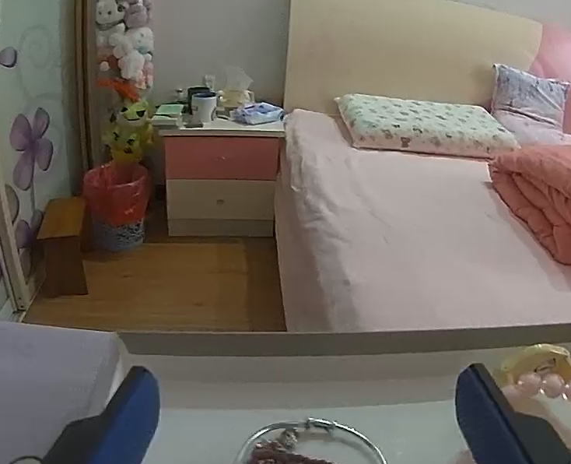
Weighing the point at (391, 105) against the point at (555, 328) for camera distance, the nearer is the point at (555, 328).
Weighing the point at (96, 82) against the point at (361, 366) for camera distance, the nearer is the point at (361, 366).
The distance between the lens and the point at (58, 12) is 1.6 meters.
